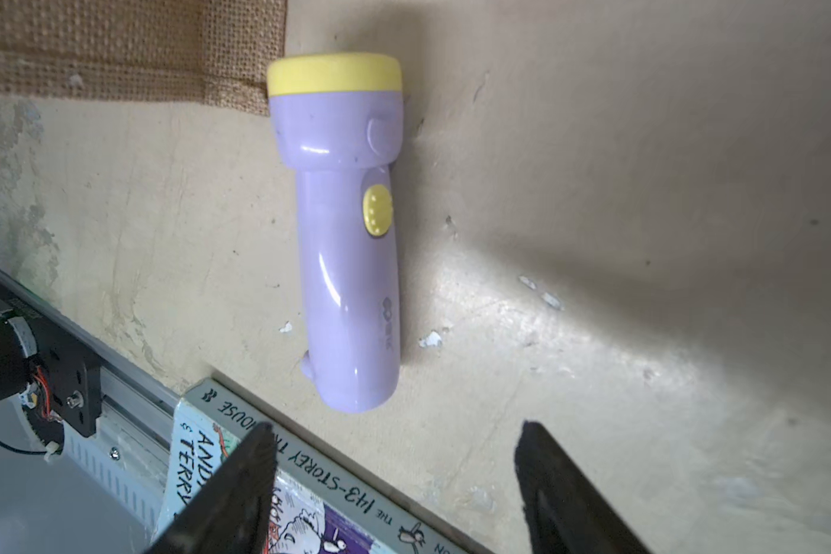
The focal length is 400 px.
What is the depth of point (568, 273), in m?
0.137
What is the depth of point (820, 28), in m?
0.099
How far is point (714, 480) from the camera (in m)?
0.128
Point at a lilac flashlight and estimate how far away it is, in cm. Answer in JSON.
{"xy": [347, 240], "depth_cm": 13.4}
